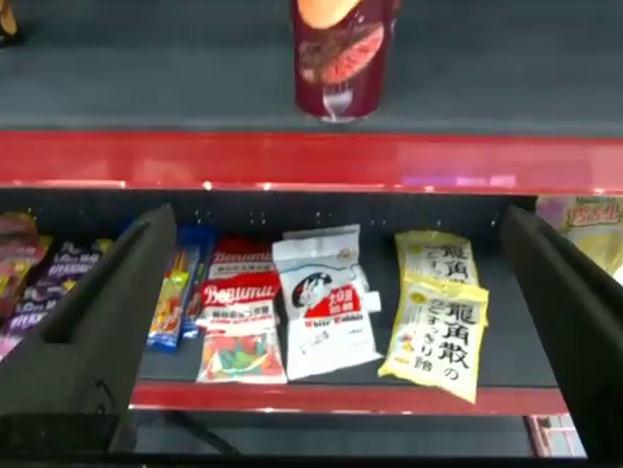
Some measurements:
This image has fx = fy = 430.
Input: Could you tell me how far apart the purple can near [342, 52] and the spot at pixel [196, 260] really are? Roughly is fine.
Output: 52 cm
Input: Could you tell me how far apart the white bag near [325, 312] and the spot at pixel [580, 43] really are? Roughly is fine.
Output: 45 cm
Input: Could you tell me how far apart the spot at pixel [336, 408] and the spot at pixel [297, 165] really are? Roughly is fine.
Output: 43 cm
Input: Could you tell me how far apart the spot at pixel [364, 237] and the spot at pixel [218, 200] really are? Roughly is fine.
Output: 27 cm
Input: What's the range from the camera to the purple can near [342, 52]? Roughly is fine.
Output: 27 cm
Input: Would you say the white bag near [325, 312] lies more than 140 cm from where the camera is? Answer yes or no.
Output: no
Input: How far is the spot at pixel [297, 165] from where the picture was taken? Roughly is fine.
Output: 31 cm
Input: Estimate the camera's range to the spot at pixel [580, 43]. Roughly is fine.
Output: 42 cm
